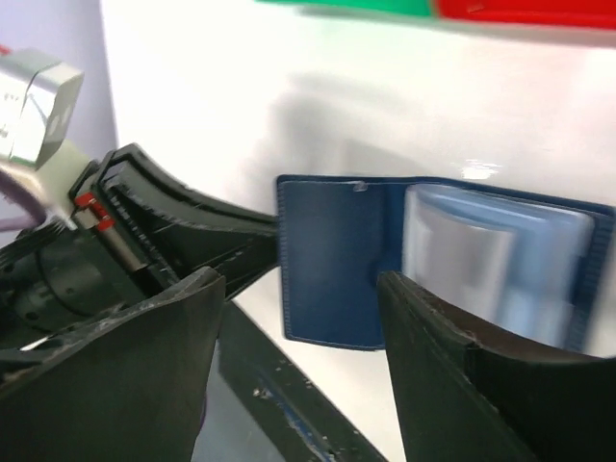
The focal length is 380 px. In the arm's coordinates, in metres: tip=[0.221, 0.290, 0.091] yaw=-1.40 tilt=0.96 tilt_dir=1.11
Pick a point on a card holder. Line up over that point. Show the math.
Card holder: pixel (347, 228)
Going straight down, the gripper lands at: (420, 230)
Error right in the picture ≈ -0.025 m
Error up in the picture ≈ 0.000 m
Picture right, in the arm's axes = (cos(yaw), sin(yaw)) = (cos(-1.40), sin(-1.40)) = (0.170, -0.985)
Picture up, in the arm's axes = (-sin(yaw), cos(yaw)) = (0.985, 0.170)
Move = error right * picture right + error up * picture up = -0.025 * (0.170, -0.985) + 0.000 * (0.985, 0.170) = (-0.004, 0.025) m
Goal = tip + move = (0.221, 0.290) + (-0.004, 0.025) = (0.217, 0.315) m
Length of the move = sqrt((-0.004)^2 + 0.025^2) = 0.025 m
Lined up to begin with (within 0.02 m)? 0.025 >= 0.02, so no
